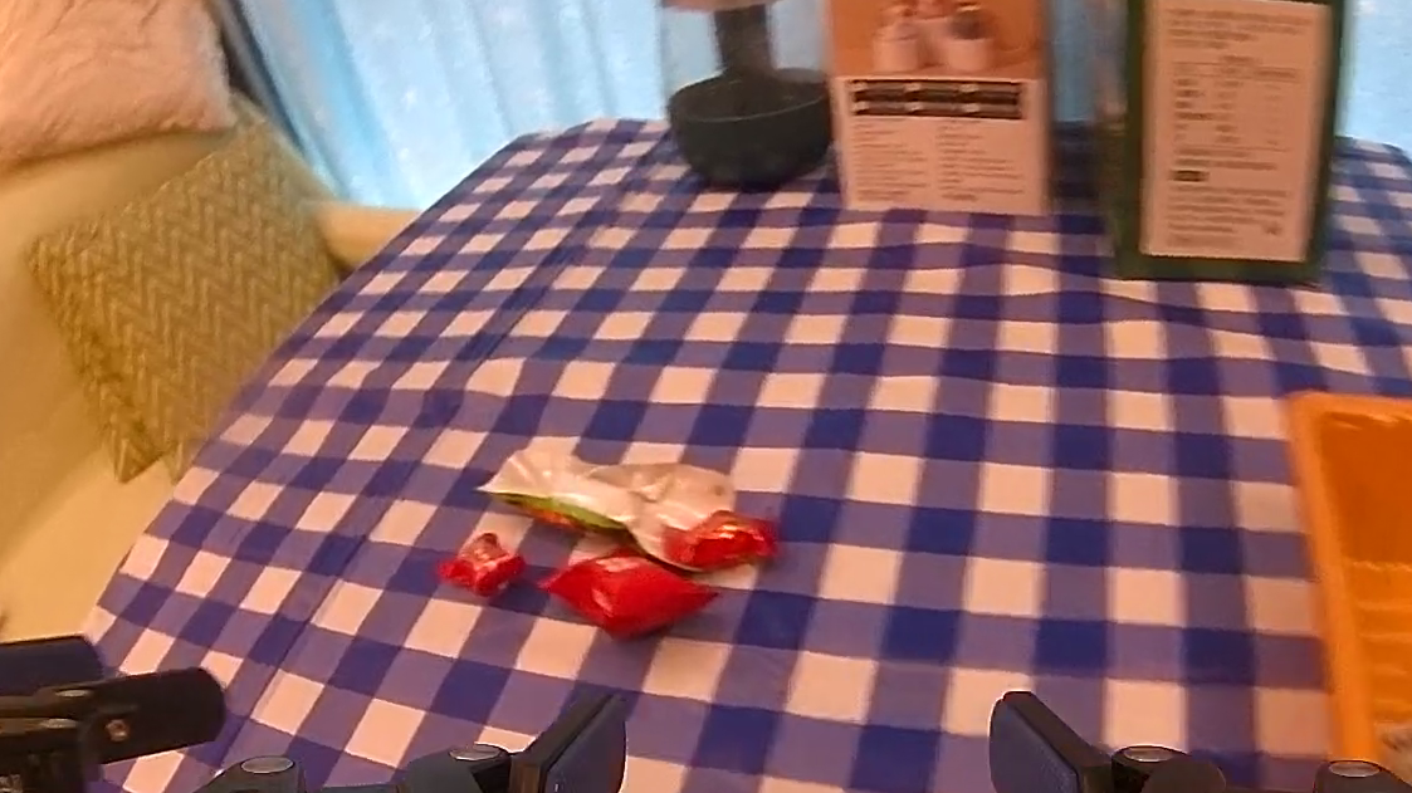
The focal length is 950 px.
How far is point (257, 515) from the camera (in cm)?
44.5
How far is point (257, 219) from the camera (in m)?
1.121
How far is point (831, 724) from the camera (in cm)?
32.1
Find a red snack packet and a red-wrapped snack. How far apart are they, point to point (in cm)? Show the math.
Red snack packet: at (624, 593), depth ~ 34.4 cm
Red-wrapped snack: at (722, 543), depth ~ 37.1 cm
Difference in the image plane ~ 3.8 cm
Depth difference = 37.1 - 34.4 = 2.7 cm
Total distance = sqrt(difference in the image plane**2 + depth difference**2) = sqrt(3.8**2 + 2.7**2) = 4.7 cm
